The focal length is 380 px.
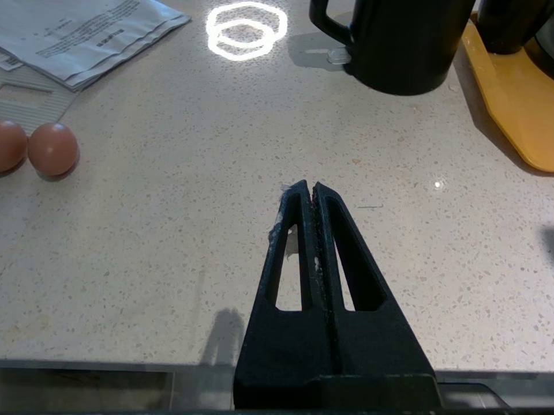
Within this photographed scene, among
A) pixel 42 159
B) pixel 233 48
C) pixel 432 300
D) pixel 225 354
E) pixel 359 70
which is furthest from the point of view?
pixel 233 48

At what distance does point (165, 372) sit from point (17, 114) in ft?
1.132

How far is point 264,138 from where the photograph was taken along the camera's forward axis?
425 millimetres

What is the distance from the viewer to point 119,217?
0.366 meters

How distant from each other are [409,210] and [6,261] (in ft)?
1.257

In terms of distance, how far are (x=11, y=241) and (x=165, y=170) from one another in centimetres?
15.7

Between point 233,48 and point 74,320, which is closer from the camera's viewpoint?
point 74,320

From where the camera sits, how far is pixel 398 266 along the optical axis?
0.341 metres

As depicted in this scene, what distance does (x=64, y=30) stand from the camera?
1.710 ft

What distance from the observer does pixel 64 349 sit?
0.299 m

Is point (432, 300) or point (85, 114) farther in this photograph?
point (85, 114)

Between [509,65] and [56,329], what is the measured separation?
1.981 feet

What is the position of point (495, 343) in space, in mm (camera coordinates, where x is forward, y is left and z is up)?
(304, -179, -111)

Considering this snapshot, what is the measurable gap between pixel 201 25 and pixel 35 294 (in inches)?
16.55

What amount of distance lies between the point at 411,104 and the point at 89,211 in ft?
1.260

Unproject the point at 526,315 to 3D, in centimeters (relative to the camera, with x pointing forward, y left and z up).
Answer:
(31.7, -21.2, -9.2)

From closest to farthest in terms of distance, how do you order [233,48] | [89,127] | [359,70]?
1. [89,127]
2. [359,70]
3. [233,48]

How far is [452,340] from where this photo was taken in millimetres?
305

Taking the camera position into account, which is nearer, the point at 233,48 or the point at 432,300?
the point at 432,300

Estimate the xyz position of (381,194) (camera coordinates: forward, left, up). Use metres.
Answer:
(0.385, -0.106, 0.013)

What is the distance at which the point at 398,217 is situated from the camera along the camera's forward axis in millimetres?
370

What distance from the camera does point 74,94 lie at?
0.456 metres

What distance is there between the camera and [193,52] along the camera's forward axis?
0.511 m
